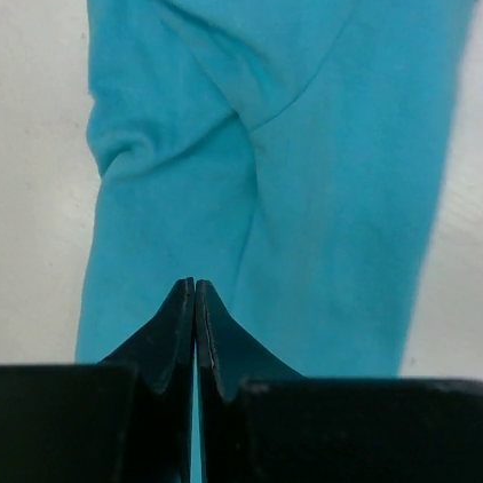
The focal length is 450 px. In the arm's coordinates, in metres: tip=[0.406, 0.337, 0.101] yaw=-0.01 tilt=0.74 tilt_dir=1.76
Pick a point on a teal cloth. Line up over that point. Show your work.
Teal cloth: pixel (275, 90)
Where the gripper would land: (224, 247)
Error right in the picture ≈ 0.024 m
Error up in the picture ≈ 0.073 m
Picture right, in the arm's axes = (cos(yaw), sin(yaw)) = (cos(-0.01), sin(-0.01)) = (1.000, -0.010)
Picture up, in the arm's axes = (-sin(yaw), cos(yaw)) = (0.010, 1.000)
Move = error right × picture right + error up × picture up = 0.024 × (1.000, -0.010) + 0.073 × (0.010, 1.000) = (0.025, 0.073) m
New position = tip + move = (0.406, 0.337) + (0.025, 0.073) = (0.431, 0.410) m
Length of the move = √(0.025² + 0.073²) = 0.077 m
Lined up before moving (within 0.02 m)? 0.077 ≥ 0.02, so no
